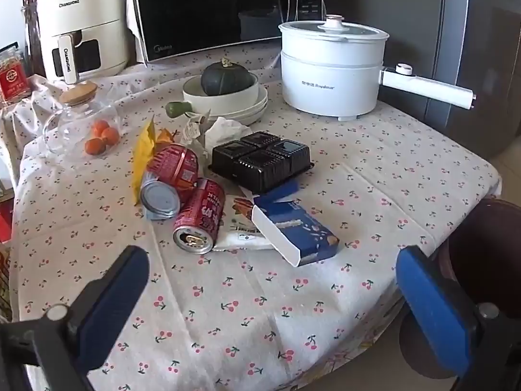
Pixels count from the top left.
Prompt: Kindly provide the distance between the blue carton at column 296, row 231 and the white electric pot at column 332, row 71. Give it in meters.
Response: 0.341 m

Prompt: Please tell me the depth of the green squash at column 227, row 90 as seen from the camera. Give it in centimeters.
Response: 53.4 cm

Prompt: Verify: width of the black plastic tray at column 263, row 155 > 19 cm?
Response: no

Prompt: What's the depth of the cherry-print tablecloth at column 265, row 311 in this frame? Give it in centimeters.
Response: 26.6 cm

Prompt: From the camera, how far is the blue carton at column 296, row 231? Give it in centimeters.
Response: 30.0 cm

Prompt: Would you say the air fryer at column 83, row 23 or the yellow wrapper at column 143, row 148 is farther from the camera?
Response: the air fryer

